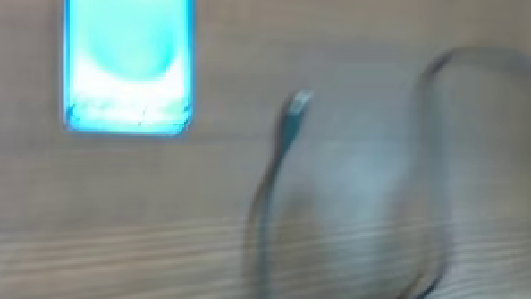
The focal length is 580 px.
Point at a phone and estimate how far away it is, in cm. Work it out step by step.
Position in the image: (126, 79)
Opposite edges: (65, 4), (190, 4)
Size in the image = 190 - 65 = 125 px
Actual size ≈ 7.2 cm
Distance = focal length · actual size / size in the image = 580 · 7.2 / 125 = 33.4 cm
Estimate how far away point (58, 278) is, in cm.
32.4
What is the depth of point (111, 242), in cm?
33.9
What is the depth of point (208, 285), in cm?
37.4
